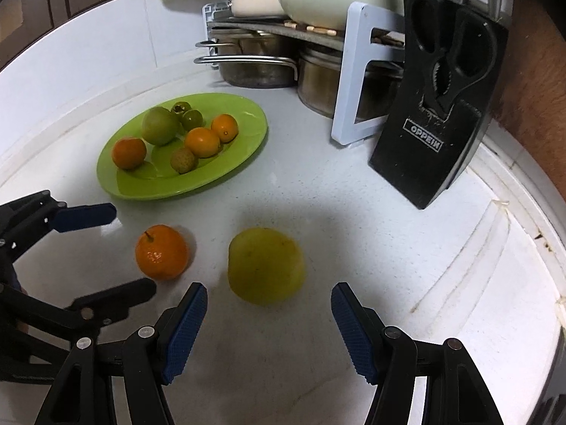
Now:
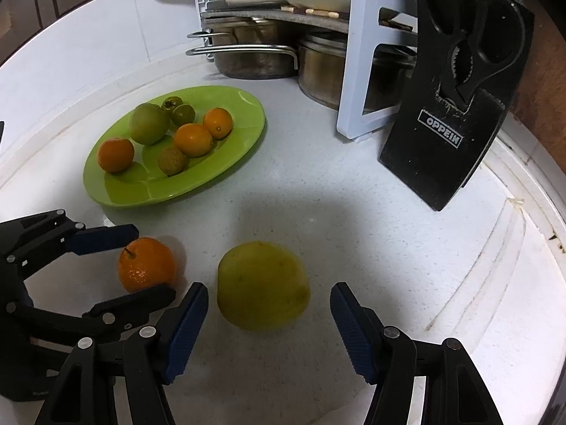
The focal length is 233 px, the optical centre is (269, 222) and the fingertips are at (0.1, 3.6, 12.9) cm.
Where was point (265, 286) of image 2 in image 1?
[270, 260]
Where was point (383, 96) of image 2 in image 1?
[375, 106]
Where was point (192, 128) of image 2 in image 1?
[202, 132]
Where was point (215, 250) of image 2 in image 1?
[223, 237]
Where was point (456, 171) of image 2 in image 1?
[438, 173]
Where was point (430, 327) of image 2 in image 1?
[415, 309]
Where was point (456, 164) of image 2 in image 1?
[437, 166]
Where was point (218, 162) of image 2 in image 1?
[224, 163]
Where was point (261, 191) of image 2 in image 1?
[263, 189]
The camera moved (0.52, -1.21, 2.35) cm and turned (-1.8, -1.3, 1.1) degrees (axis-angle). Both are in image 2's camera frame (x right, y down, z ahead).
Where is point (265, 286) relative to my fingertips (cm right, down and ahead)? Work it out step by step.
Same point in image 1: (270, 260)
Lens distortion: small
With the camera's turn undone = (270, 260) rotated by (1.8, 1.3, -1.1) degrees = (276, 252)
Disparity in y = 252 − 286 = -34 px
Pixels from centre = 252 − 222 = 30 px
Depth = (focal length × move down − pixels from centre × move ahead) / disparity = (233 × (-1.21) − 30 × 2.35) / (-34) = (-281.93 − 70.5) / (-34) = -352.43 / (-34) = 10.4 cm
Right of the camera = (x − centre x) × depth / focal length = (265 − 269) × 10.4 / 233 = -0.2 cm
Down from the camera = (y − centre y) × depth / focal length = (286 − 222) × 10.4 / 233 = 2.9 cm
Offset = (right, down, depth) − fingertips = (-0.2, 2.9, 10.4) − (0.1, 3.6, 12.9) = (-0.3, -0.7, -2.5) cm
Between the fingers? maybe
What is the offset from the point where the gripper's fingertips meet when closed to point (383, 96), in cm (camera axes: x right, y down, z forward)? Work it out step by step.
Same point in image 1: (375, 106)
Lens distortion: too large to triangulate
Depth ≈ 23.0 cm
Right of the camera ≈ 14.0 cm
Down from the camera ≈ -15.4 cm
Offset = (right, down, depth) − fingertips = (14.0, -15.4, 23.0) − (0.1, 3.6, 12.9) = (13.9, -19.0, 10.1) cm
Between the fingers? no
